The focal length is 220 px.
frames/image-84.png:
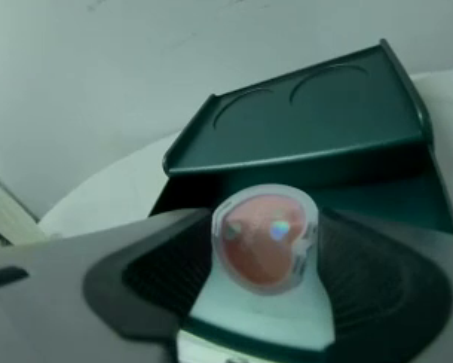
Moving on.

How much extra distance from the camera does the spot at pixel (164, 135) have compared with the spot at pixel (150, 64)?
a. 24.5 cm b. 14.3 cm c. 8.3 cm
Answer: b
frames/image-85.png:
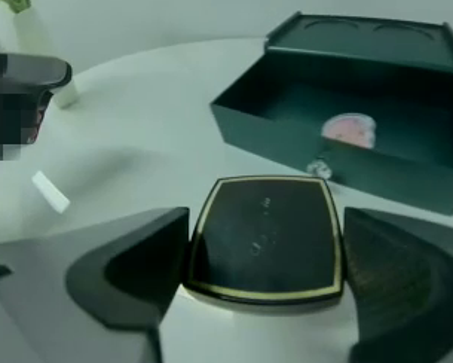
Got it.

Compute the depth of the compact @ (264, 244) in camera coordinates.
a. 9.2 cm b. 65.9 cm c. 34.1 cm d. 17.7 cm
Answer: a
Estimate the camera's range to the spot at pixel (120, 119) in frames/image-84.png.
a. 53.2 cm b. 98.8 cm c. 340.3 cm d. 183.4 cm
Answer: a
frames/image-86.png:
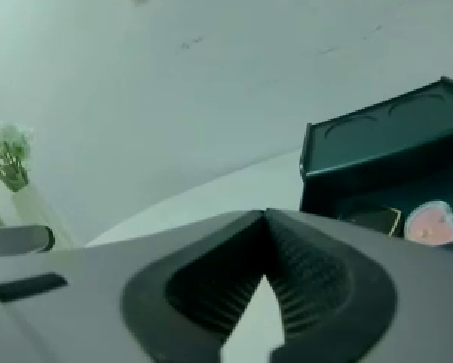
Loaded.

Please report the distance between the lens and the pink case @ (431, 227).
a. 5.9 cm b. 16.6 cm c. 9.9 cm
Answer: b
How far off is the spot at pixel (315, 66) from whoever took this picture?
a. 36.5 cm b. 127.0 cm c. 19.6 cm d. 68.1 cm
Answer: a
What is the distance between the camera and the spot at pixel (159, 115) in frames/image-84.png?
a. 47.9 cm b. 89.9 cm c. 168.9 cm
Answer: a
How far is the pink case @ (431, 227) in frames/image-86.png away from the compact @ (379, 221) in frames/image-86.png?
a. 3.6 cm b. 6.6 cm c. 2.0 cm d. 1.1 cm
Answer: b
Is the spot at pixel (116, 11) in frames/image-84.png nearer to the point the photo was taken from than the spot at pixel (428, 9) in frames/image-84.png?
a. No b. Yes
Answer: a
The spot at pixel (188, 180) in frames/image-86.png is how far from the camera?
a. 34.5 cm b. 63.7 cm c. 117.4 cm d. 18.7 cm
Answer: b
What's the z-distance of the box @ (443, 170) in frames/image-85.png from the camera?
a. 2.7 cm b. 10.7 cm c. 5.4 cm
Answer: b
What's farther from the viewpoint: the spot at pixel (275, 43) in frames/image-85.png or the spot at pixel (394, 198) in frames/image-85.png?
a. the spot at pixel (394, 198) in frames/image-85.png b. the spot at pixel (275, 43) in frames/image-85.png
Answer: b
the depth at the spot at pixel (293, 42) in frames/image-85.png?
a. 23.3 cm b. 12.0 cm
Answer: a
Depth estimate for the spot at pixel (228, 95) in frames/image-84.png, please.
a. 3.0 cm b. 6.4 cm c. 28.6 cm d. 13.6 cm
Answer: c
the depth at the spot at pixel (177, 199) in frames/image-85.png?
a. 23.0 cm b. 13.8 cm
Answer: a
